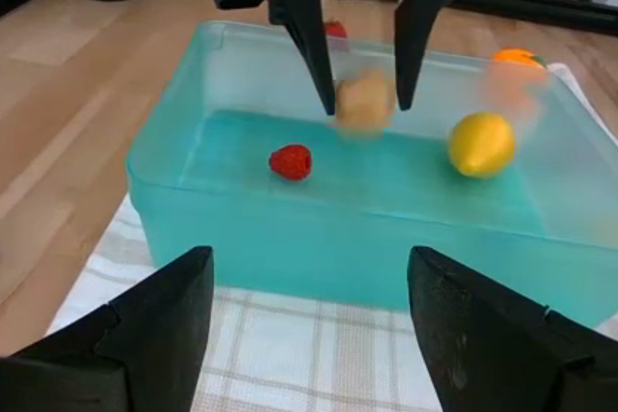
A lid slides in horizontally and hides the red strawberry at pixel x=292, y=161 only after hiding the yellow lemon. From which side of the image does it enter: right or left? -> right
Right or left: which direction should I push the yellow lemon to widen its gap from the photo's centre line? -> right
